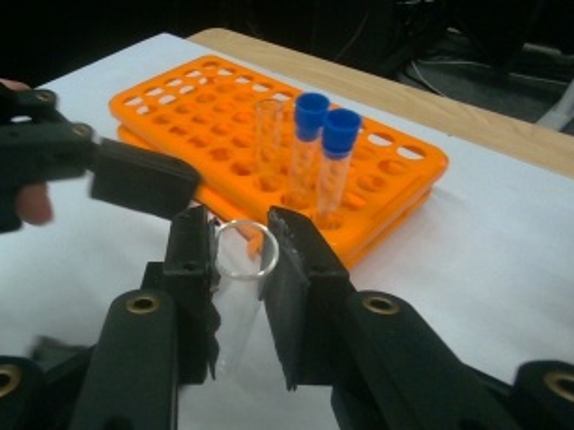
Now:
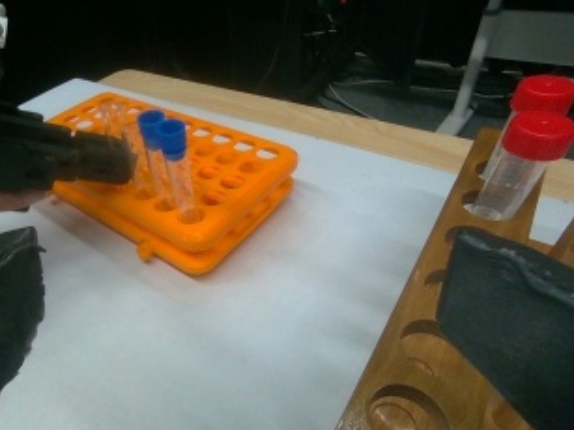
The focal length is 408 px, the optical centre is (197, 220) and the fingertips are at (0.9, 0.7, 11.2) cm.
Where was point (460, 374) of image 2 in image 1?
out of view
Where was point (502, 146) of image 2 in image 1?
out of view
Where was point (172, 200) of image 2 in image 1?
[305, 197]
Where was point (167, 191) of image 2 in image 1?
[297, 184]
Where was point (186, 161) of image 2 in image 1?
[346, 161]
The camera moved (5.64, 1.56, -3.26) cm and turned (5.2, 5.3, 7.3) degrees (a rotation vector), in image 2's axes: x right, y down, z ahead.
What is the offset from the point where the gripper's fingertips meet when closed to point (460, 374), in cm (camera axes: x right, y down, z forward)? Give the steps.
Same point in image 1: out of view, so can't triangulate
Depth ≈ 13.3 cm
Right of the camera = (x - centre x) × depth / focal length = (460 - 197) × 13.3 / 408 = 8.6 cm
Down from the camera = (y - centre y) × depth / focal length = (374 - 220) × 13.3 / 408 = 5.0 cm
Offset = (right, down, depth) - fingertips = (8.6, 5.0, 13.3) - (0.9, 0.7, 11.2) = (7.7, 4.3, 2.1) cm
Between the fingers? no
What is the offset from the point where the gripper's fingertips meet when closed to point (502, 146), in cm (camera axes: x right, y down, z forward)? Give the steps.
Same point in image 1: out of view, so can't triangulate
Depth ≈ 16.6 cm
Right of the camera ≈ 12.6 cm
Down from the camera ≈ -3.0 cm
Offset = (right, down, depth) - fingertips = (12.6, -3.0, 16.6) - (0.9, 0.7, 11.2) = (11.7, -3.7, 5.4) cm
Between the fingers? no
